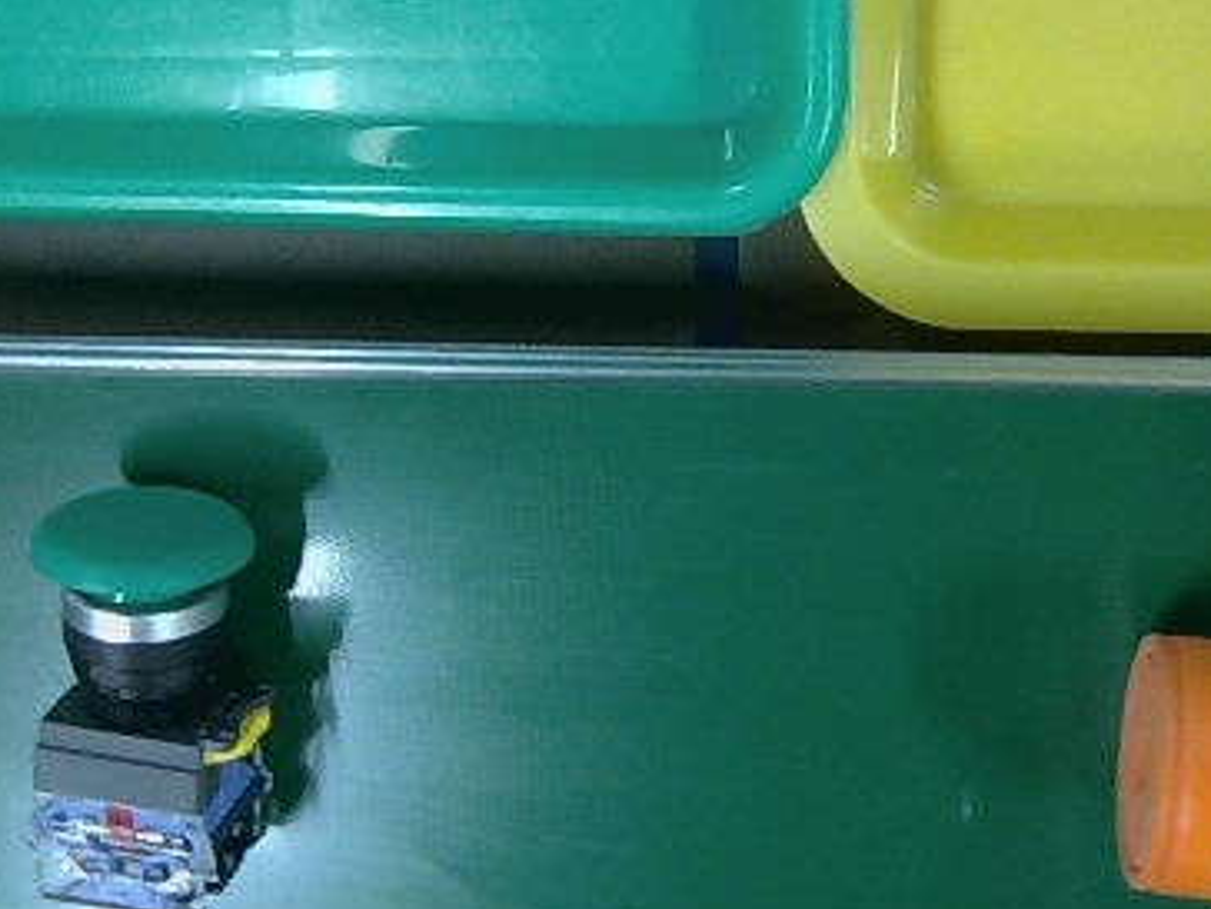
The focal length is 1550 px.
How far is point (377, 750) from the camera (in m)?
0.313
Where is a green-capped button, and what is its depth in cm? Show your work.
Position in the image: (124, 547)
Edges: (31, 546), (254, 546)
Span in the image = 254 − 31 = 223 px
Physical span ≈ 4.0 cm
Depth = focal length × physical span ÷ span in the image = 1550 × 4.0 ÷ 223 = 27.8 cm
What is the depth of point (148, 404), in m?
0.299
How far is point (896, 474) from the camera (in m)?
0.291
